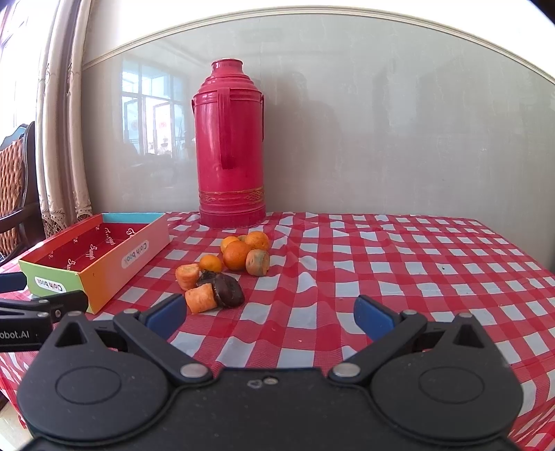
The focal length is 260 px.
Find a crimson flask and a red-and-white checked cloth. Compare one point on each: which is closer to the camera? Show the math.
Crimson flask: at (230, 145), depth: about 45.7 cm
Red-and-white checked cloth: at (381, 263), depth: about 36.7 cm
Comparison: 36.7 < 45.7
Closer to the camera: red-and-white checked cloth
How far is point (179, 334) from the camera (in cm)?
23.7
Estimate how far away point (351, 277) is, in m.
0.332
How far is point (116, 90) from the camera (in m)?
0.617
